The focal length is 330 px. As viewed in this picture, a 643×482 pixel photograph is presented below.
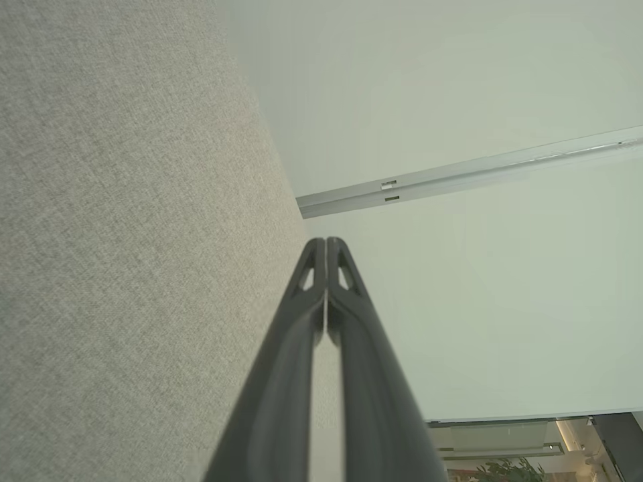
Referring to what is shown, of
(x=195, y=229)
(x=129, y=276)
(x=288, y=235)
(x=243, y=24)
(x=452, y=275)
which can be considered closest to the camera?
(x=129, y=276)

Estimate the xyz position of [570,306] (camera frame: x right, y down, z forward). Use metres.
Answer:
(0.691, 0.183, 0.903)

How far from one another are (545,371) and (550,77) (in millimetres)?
905

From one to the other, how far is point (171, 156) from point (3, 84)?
9.4 cm

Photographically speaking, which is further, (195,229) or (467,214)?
(467,214)

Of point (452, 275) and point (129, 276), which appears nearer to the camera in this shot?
point (129, 276)

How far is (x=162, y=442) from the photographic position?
0.177m

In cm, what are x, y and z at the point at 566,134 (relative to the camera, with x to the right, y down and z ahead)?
(50.7, -21.9, 65.8)

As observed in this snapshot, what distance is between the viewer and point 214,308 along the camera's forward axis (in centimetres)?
23.0

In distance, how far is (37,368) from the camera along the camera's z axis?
126mm

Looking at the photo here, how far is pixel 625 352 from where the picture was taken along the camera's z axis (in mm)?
956

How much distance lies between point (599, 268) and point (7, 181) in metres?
1.094

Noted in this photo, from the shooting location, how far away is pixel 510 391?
1124 millimetres

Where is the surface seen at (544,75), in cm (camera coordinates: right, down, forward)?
(42.7, -31.6, 60.4)

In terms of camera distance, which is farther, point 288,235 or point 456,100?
point 456,100

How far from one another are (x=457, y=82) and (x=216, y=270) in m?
0.623

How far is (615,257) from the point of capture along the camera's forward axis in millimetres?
800

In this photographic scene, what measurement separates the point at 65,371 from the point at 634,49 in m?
0.894

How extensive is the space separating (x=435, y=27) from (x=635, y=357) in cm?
111.5

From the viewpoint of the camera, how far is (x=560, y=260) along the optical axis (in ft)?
2.717

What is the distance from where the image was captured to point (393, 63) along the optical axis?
0.629 metres

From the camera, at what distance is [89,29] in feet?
0.538

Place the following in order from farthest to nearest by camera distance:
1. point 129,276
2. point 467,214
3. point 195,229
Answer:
point 467,214, point 195,229, point 129,276
